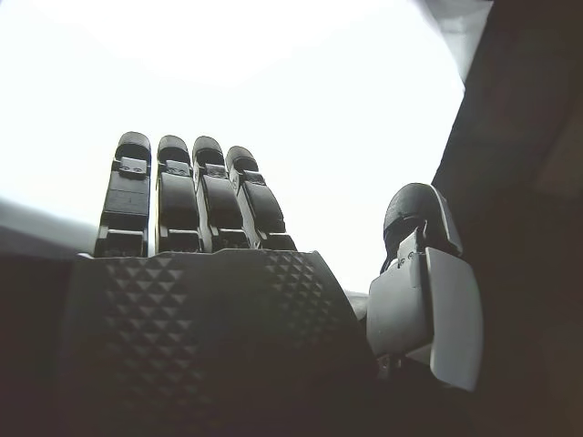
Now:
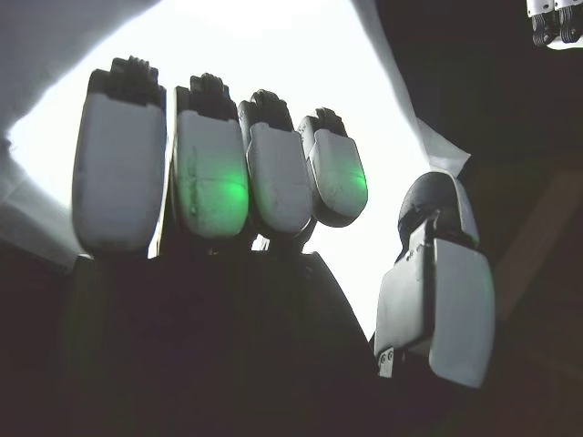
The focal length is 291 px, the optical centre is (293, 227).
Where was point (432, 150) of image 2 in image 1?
[442, 16]
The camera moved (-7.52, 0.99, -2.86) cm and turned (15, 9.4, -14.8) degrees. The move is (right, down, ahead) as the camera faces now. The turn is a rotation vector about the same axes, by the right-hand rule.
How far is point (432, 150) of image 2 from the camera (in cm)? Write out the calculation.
In image 1: (442, 16)
Lens distortion: too large to triangulate
Depth: about 75.9 cm
